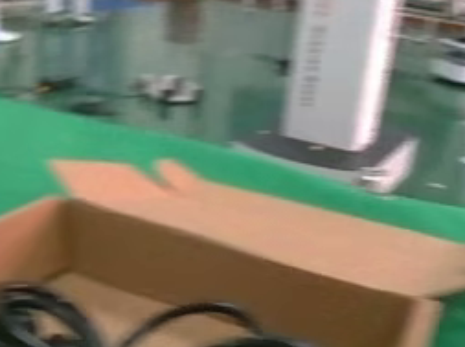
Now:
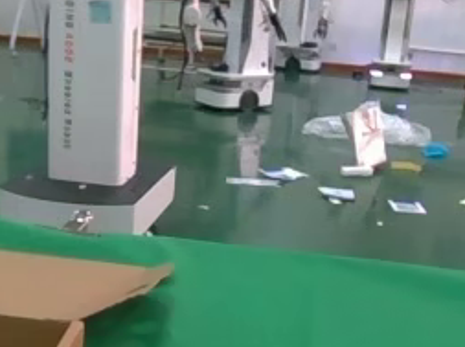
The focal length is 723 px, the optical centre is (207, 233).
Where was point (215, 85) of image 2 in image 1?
[457, 57]
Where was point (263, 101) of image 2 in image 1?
out of view
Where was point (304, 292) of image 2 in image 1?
out of view
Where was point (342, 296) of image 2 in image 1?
out of view
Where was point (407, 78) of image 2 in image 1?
out of view
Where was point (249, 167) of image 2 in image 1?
out of view
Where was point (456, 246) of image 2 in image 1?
out of view
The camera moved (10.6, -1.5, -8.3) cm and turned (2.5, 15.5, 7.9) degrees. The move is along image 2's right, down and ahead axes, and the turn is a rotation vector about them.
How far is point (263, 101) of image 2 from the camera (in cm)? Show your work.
Match in image 1: out of view, so can't triangulate
Depth by eye ≈ 558.0 cm
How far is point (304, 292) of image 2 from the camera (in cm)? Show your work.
Match in image 1: out of view, so can't triangulate
Depth by eye ≈ 69.6 cm
